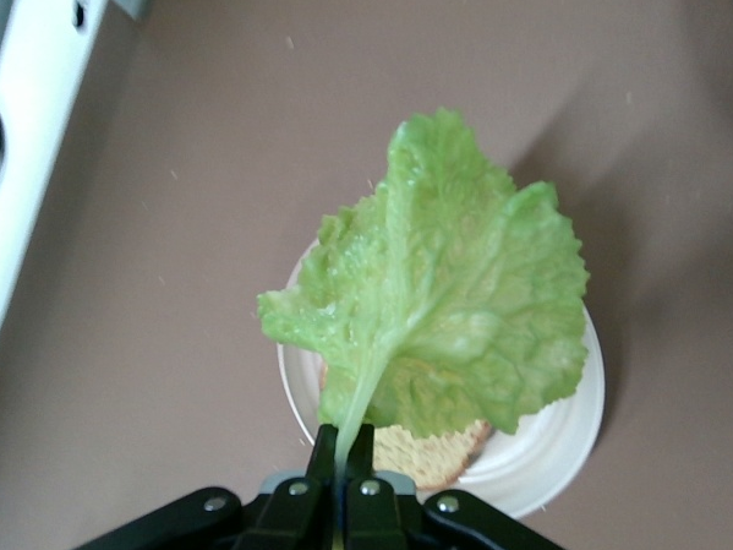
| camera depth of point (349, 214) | 16.9 cm. |
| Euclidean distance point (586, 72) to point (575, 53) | 1.1 cm. |
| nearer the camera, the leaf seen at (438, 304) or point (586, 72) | The leaf seen at (438, 304). |
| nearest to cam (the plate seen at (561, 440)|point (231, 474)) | The plate seen at (561, 440). |
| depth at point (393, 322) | 15.1 cm. |
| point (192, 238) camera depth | 37.6 cm. |
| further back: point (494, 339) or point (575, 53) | Point (575, 53). |
